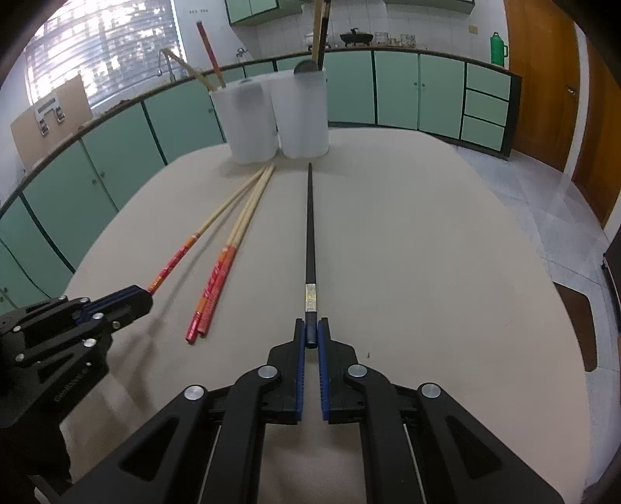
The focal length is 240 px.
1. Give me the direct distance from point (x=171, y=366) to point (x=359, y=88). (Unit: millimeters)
2124 millimeters.
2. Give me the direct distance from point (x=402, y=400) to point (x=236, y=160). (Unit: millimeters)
340 millimeters.
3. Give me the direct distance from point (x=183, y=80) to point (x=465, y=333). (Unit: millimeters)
1722 millimeters.
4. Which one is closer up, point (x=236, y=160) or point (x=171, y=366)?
Point (x=171, y=366).
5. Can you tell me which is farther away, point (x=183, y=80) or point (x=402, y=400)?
Point (x=183, y=80).
